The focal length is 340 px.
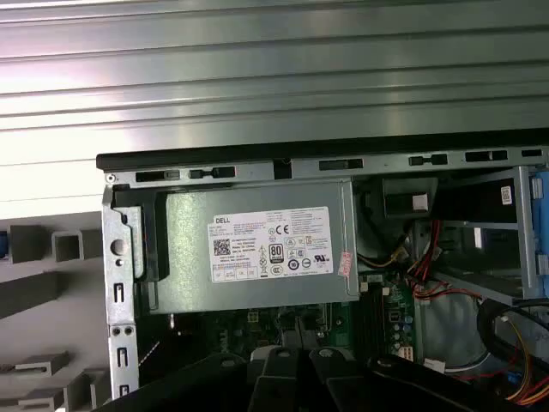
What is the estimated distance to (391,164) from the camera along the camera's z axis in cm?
20.8

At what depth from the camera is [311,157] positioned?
8.13 inches

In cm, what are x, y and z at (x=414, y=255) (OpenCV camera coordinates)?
(14.8, 4.8, 35.6)

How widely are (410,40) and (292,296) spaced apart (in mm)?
329

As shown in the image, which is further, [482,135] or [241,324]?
[241,324]

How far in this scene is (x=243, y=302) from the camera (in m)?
0.214

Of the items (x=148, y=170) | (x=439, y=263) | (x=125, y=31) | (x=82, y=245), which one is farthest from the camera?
(x=125, y=31)

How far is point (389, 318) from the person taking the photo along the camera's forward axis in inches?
13.80

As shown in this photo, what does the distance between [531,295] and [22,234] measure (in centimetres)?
43.8

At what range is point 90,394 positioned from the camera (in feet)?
1.118

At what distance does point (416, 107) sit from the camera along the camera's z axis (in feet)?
1.244

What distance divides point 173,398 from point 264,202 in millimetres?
139

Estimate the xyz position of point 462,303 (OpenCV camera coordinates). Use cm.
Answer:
(20.6, 10.2, 36.9)

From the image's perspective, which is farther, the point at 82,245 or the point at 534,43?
the point at 534,43

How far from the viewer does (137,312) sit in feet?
0.664

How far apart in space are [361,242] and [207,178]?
21.8 cm

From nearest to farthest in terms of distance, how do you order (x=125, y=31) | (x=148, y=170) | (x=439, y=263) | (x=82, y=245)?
(x=148, y=170) < (x=82, y=245) < (x=439, y=263) < (x=125, y=31)

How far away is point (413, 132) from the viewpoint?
379 mm

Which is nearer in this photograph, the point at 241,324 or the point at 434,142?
the point at 434,142

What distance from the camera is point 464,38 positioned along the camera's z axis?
381 mm

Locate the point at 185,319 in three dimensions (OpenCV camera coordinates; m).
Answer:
(-0.090, 0.111, 0.344)

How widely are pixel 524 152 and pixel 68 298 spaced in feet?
1.407
